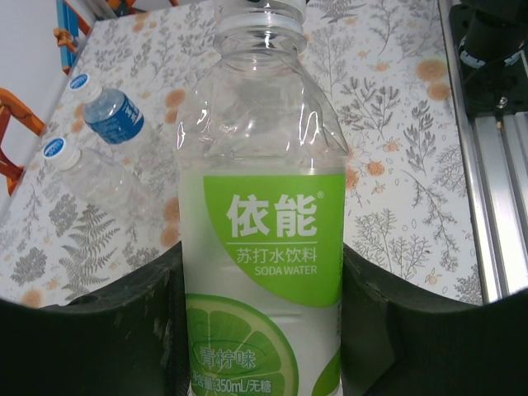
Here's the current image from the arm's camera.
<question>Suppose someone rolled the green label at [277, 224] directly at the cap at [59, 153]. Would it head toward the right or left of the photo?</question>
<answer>left</answer>
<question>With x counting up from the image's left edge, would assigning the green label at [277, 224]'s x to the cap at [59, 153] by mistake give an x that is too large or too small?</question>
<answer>too large</answer>
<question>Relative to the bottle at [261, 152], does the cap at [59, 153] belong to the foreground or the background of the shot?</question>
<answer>the background</answer>
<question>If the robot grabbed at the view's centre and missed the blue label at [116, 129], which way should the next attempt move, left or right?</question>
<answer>left</answer>
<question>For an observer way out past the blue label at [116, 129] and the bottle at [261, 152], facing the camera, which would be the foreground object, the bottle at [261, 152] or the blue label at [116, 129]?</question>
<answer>the blue label</answer>
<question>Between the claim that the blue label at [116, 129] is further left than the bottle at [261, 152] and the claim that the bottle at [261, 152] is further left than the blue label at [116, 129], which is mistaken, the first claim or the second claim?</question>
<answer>the second claim</answer>
